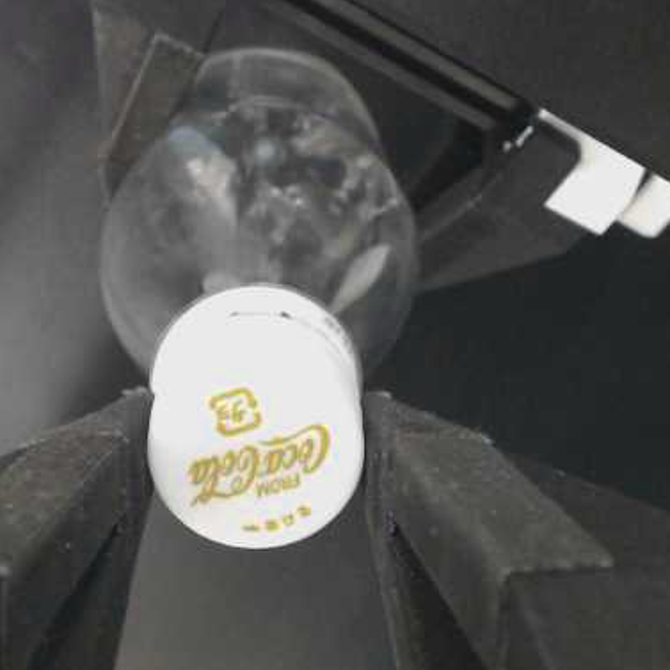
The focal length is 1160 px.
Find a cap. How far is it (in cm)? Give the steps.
Location: (255, 430)
Edges: (255, 285), (255, 548)
Size in pixels = 548 - 285 = 263 px
Real size ≈ 3.8 cm
Depth = focal length × real size / size in pixels = 1160 × 3.8 / 263 = 16.8 cm
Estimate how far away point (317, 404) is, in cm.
15.4
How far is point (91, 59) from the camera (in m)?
0.327
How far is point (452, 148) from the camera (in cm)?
28.1
